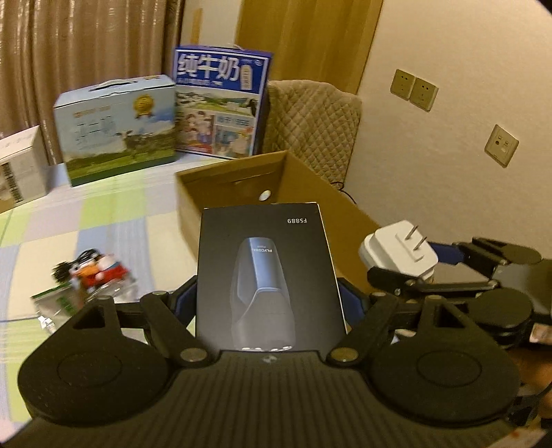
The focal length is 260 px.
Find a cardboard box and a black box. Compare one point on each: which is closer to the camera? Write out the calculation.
Cardboard box: at (116, 126), depth ≈ 44.7 cm
Black box: at (265, 246), depth ≈ 13.5 cm
Comparison: 13.5 < 44.7
Answer: black box
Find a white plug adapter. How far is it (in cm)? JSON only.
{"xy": [397, 247], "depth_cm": 21.6}
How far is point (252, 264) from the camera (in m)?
0.129
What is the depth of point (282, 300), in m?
0.117
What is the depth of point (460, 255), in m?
0.210
